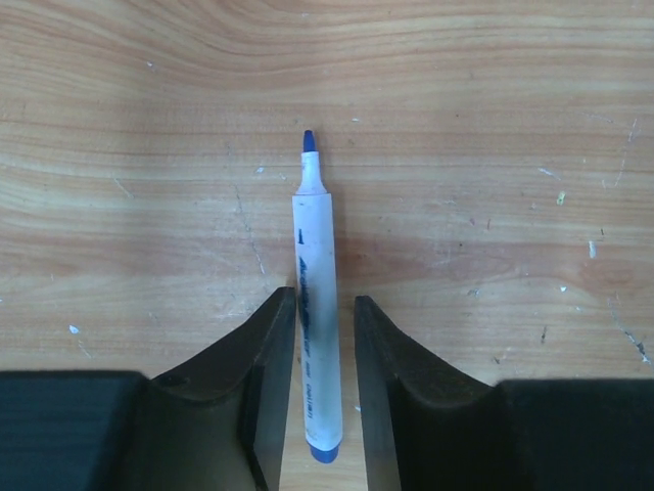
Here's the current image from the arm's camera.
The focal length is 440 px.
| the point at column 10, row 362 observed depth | 0.159 m |
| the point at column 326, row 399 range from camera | 0.146 m |
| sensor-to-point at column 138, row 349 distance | 0.157 m |
